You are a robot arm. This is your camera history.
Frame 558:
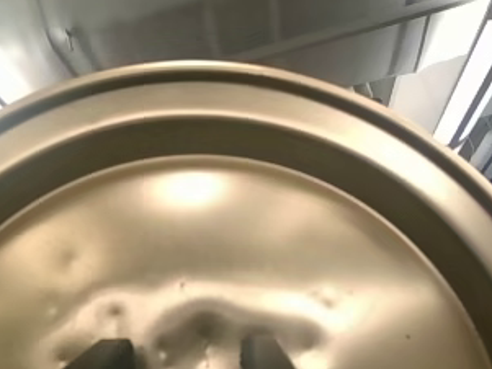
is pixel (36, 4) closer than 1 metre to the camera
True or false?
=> False.
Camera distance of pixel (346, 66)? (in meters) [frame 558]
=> Maybe 2.42 metres.
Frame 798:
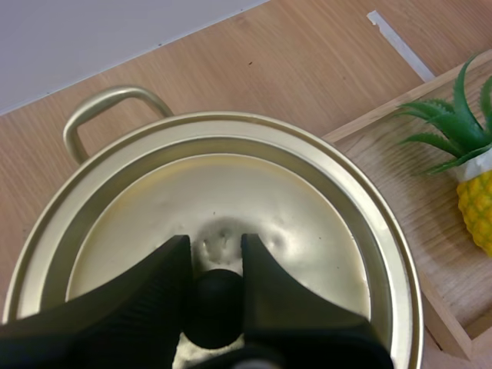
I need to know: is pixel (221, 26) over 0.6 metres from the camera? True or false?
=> False.
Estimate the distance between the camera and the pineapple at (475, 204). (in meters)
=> About 0.18 metres.
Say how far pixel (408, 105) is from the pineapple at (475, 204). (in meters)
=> Straight line: 0.07 metres.
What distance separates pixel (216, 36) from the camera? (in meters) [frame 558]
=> Roughly 2.11 metres.
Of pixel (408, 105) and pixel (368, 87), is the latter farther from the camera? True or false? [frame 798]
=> True.
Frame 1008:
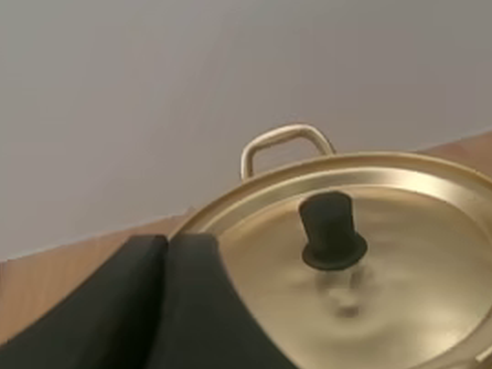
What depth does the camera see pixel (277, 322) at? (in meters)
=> Roughly 0.29 metres.
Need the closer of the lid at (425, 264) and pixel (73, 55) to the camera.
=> The lid at (425, 264) sits closer.
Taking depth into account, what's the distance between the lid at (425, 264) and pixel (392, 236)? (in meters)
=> Best guess: 0.02 metres.
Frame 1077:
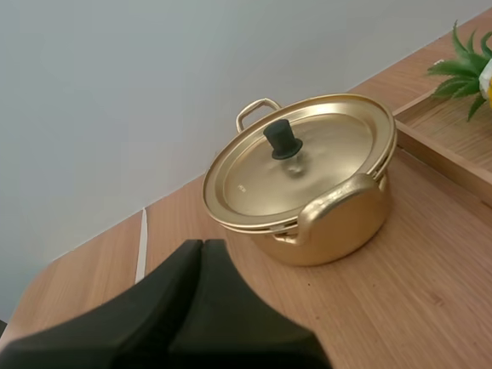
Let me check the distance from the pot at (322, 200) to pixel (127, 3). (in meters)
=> I'd say 0.34 metres.
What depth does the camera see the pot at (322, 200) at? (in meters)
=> Its depth is about 0.19 metres.
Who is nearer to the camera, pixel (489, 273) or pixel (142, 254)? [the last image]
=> Pixel (489, 273) is closer to the camera.
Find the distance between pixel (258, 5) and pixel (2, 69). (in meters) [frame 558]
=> Around 0.84 metres.
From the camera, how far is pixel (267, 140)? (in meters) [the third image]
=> About 0.40 metres from the camera.
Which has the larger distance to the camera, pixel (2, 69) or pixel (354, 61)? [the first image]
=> Pixel (354, 61), it's more distant.
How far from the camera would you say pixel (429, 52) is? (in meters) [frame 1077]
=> About 0.46 metres.
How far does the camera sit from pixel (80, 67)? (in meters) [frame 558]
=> The camera is 2.05 metres from pixel (80, 67).
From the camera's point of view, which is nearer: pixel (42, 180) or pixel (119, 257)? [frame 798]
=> Should be pixel (119, 257).
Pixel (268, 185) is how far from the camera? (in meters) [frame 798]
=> Estimated at 0.15 metres.
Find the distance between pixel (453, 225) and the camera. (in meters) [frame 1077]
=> Estimated at 0.24 metres.
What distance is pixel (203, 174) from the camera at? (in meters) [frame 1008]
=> 0.52 metres, roughly.
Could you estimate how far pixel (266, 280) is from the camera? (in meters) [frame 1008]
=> 0.31 metres from the camera.
